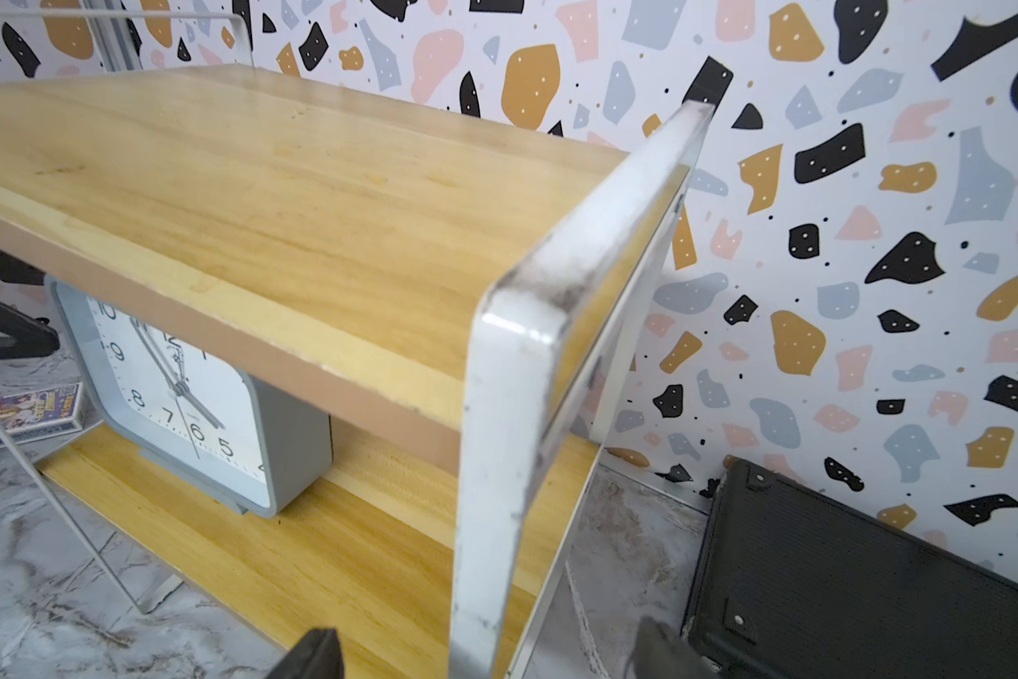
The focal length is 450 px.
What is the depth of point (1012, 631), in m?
0.356
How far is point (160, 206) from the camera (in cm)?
12.5
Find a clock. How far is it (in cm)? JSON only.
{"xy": [218, 433], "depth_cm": 24.6}
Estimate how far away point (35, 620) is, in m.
0.352
